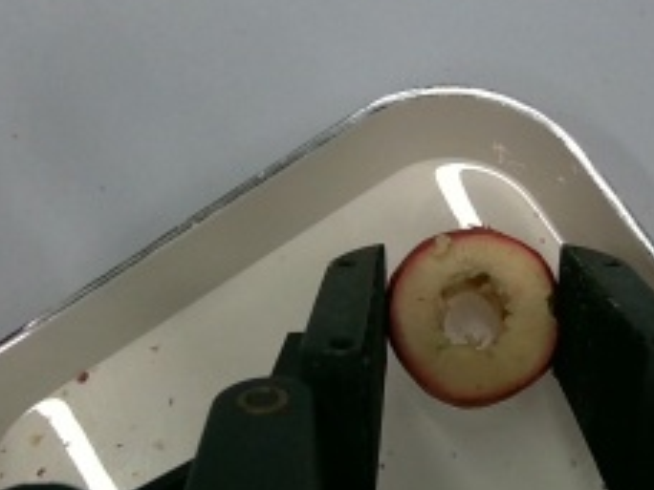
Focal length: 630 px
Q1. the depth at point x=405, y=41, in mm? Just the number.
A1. 139

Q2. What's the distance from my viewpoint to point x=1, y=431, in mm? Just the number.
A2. 141

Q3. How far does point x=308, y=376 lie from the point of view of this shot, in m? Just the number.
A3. 0.071

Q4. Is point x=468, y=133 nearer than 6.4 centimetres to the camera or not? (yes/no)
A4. No.

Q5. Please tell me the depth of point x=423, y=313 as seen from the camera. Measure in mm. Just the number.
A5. 85

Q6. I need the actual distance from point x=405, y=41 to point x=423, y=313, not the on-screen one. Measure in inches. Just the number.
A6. 3.1

